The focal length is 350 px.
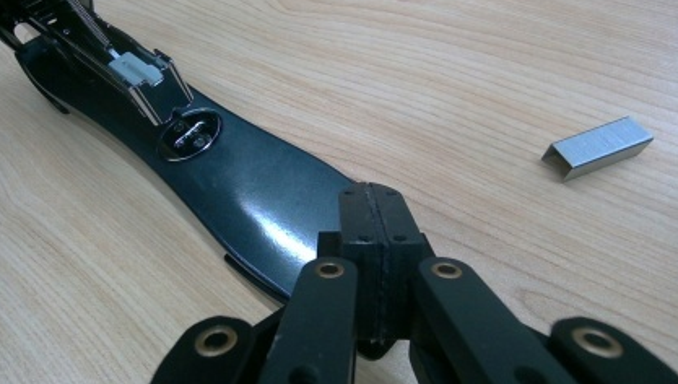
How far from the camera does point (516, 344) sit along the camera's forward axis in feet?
0.165

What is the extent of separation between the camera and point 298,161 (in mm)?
134

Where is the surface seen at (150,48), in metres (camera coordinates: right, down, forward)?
(-0.112, -0.085, 0.207)

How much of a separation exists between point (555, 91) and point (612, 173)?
4.6 cm

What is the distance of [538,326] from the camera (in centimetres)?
10.9

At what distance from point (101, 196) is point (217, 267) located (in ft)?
0.220

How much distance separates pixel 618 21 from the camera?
182mm

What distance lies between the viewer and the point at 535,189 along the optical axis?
135 millimetres

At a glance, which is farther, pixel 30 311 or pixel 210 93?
pixel 210 93

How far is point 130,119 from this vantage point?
15.0 cm

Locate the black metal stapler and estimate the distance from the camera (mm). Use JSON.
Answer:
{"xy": [238, 183], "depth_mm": 132}

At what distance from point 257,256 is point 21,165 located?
0.449 ft

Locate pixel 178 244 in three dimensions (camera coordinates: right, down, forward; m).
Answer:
(-0.062, 0.020, 0.135)

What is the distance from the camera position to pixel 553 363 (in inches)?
1.85

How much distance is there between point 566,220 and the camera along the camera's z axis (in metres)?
0.127

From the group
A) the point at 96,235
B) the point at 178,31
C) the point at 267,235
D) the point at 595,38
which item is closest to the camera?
the point at 267,235

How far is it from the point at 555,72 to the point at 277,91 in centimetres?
13.4

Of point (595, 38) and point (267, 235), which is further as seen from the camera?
point (595, 38)
